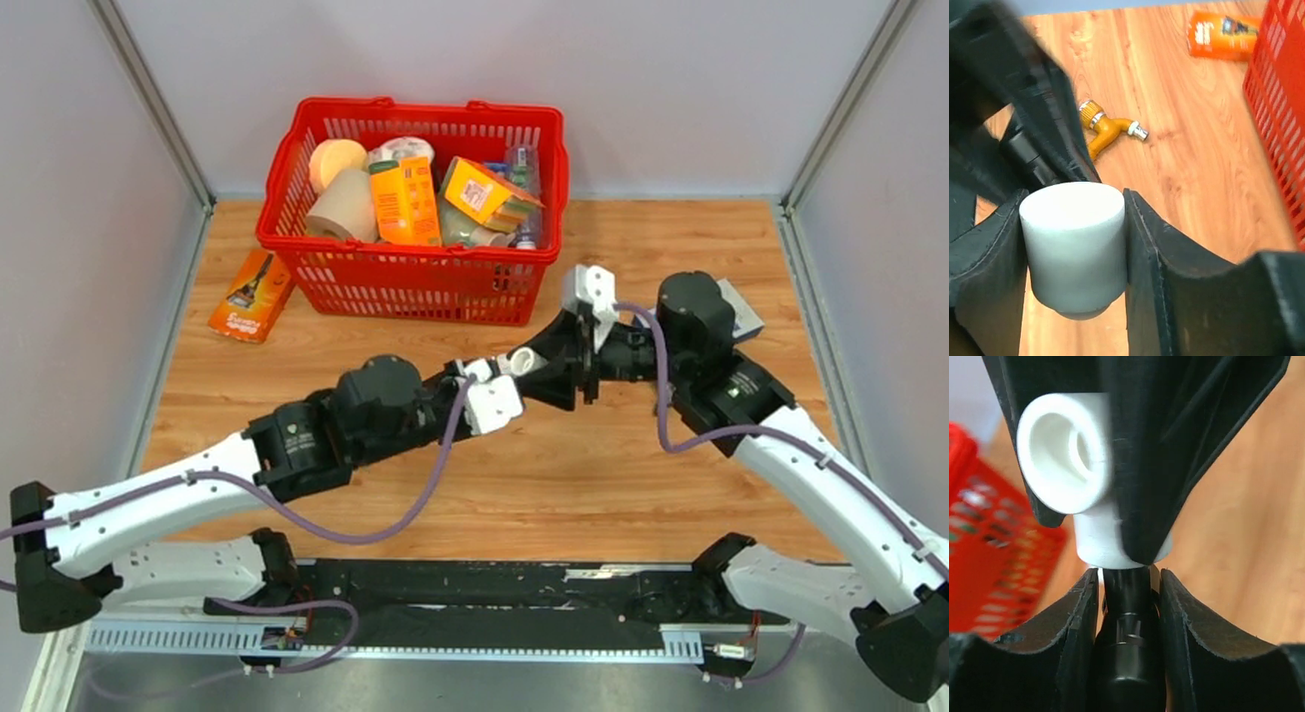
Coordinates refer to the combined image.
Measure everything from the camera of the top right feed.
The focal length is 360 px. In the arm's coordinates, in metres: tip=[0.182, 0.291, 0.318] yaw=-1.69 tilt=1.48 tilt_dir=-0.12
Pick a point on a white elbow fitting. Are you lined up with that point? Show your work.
White elbow fitting: pixel (1072, 241)
Spot straight below the gripper: (1072, 323)
Gap right in the image ~ 0.005 m
Gap up in the image ~ -0.033 m (as if seen from straight overhead; perspective puts the point's pixel above the landing spot)
Image right, in the arm's axes = (cos(yaw), sin(yaw)) = (cos(-1.69), sin(-1.69)) = (-0.119, -0.993)
Image up, in the arm's axes = (-sin(yaw), cos(yaw)) = (0.993, -0.119)
Move = gap right * image right + gap up * image up = 0.005 * (-0.119, -0.993) + (-0.033) * (0.993, -0.119) = (-0.033, -0.001) m
New position = tip + move = (0.182, 0.291) + (-0.033, -0.001) = (0.149, 0.290) m
Length of the move = sqrt((-0.033)**2 + (-0.001)**2) = 0.033 m
Lined up (within 0.02 m)? 0.033 >= 0.02, so no
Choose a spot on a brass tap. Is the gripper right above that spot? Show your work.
Brass tap: pixel (1105, 125)
Spot straight below the gripper: (1072, 323)
Gap right in the image ~ 0.047 m
Gap up in the image ~ 0.260 m
Image right, in the arm's axes = (cos(yaw), sin(yaw)) = (cos(-1.69), sin(-1.69)) = (-0.119, -0.993)
Image up, in the arm's axes = (-sin(yaw), cos(yaw)) = (0.993, -0.119)
Move = gap right * image right + gap up * image up = 0.047 * (-0.119, -0.993) + 0.260 * (0.993, -0.119) = (0.253, -0.078) m
New position = tip + move = (0.182, 0.291) + (0.253, -0.078) = (0.435, 0.213) m
Length of the move = sqrt(0.253**2 + (-0.078)**2) = 0.265 m
Lined up (within 0.02 m)? 0.265 >= 0.02, so no
